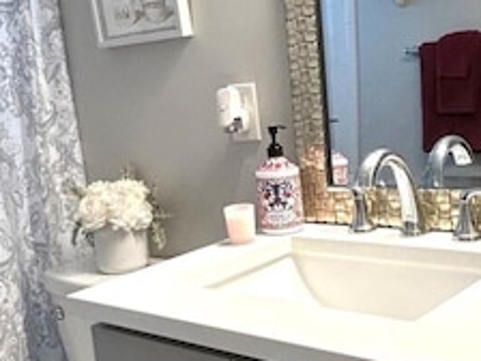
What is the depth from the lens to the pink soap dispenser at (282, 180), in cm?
149.2
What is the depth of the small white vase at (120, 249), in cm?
177.5
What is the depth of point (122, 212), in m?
1.745
